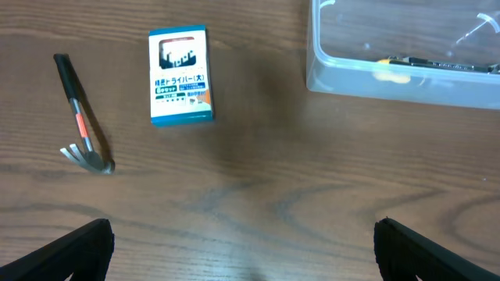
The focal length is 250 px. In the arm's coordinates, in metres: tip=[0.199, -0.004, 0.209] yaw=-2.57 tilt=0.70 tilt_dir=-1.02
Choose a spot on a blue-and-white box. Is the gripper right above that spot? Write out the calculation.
Blue-and-white box: at (180, 78)
Where the gripper would land: (247, 212)
Gap right in the image ≈ -0.088 m
Gap up in the image ≈ 0.166 m
Image right, in the arm's axes = (cos(yaw), sin(yaw)) = (cos(-2.57), sin(-2.57)) = (-0.841, -0.541)
Image up, in the arm's axes = (-sin(yaw), cos(yaw)) = (0.541, -0.841)
Move = gap right × image right + gap up × image up = -0.088 × (-0.841, -0.541) + 0.166 × (0.541, -0.841) = (0.164, -0.092) m
New position = tip + move = (0.199, -0.004) + (0.164, -0.092) = (0.363, -0.096) m
Distance to move = √(0.164² + (-0.092)²) = 0.188 m
Lined up (within 0.02 m)? 0.188 ≥ 0.02, so no
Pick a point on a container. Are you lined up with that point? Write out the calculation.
Container: at (363, 31)
Where the gripper would land: (247, 212)
Gap right in the image ≈ 0.167 m
Gap up in the image ≈ 0.256 m
Image right, in the arm's axes = (cos(yaw), sin(yaw)) = (cos(-2.57), sin(-2.57)) = (-0.841, -0.541)
Image up, in the arm's axes = (-sin(yaw), cos(yaw)) = (0.541, -0.841)
Move = gap right × image right + gap up × image up = 0.167 × (-0.841, -0.541) + 0.256 × (0.541, -0.841) = (-0.002, -0.306) m
New position = tip + move = (0.199, -0.004) + (-0.002, -0.306) = (0.197, -0.310) m
Distance to move = √((-0.002)² + (-0.306)²) = 0.306 m
Lined up (within 0.02 m)? 0.306 ≥ 0.02, so no
